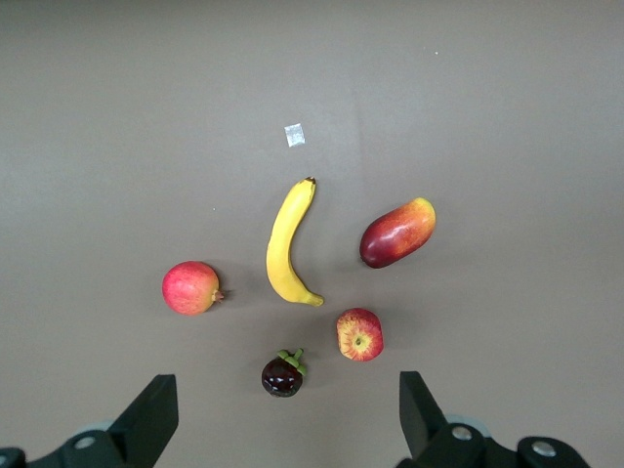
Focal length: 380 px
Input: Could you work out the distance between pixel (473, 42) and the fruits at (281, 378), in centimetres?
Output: About 54.4 centimetres apart.
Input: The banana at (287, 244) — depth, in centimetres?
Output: Close to 54.4 centimetres.
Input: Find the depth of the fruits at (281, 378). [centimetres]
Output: Close to 54.5 centimetres.
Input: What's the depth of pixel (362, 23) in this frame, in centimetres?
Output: That's 52.4 centimetres.
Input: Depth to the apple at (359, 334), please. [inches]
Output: Somewhere near 20.4 inches.
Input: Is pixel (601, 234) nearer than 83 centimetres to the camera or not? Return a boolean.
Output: true
